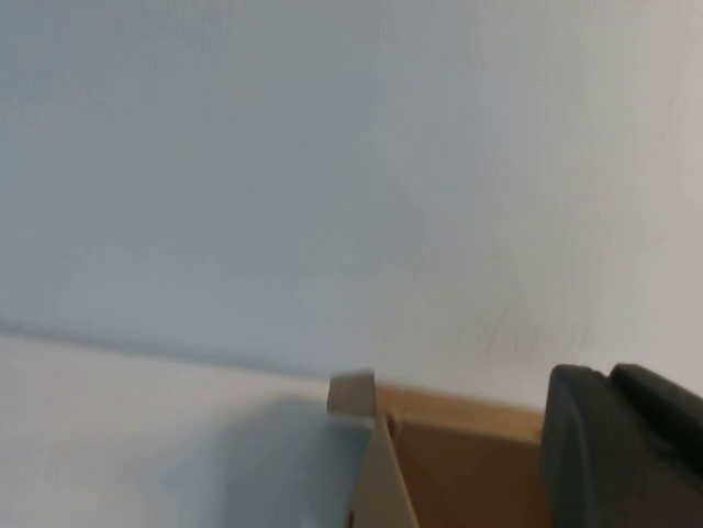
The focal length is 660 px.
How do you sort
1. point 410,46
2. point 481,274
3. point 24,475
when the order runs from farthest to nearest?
point 481,274 → point 410,46 → point 24,475

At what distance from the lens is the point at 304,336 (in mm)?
801

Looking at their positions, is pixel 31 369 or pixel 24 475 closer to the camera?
pixel 24 475

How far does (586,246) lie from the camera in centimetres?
80.8

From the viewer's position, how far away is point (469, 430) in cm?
57.1

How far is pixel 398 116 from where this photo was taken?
70.6 cm

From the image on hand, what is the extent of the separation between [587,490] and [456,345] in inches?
30.47

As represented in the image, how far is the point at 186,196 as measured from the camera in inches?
27.93

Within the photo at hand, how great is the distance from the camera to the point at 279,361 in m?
0.811

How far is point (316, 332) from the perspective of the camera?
0.801m

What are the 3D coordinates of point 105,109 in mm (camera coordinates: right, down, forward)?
(-238, -167, 662)

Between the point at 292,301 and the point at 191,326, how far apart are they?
12.0cm

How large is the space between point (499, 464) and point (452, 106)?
368mm

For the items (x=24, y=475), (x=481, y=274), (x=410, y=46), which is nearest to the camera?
(x=24, y=475)

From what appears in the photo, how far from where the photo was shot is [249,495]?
61.5 cm

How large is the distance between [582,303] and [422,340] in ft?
0.681

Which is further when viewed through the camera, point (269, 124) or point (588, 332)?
point (588, 332)

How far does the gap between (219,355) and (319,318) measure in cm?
12.7

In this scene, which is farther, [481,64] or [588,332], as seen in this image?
[588,332]

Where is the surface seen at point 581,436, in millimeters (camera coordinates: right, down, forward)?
(31, 21, 88)

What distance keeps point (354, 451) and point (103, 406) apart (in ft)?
0.871

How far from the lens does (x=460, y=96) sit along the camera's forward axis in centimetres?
70.7

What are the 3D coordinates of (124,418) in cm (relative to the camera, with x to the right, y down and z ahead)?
(-22.4, 14.1, 67.5)
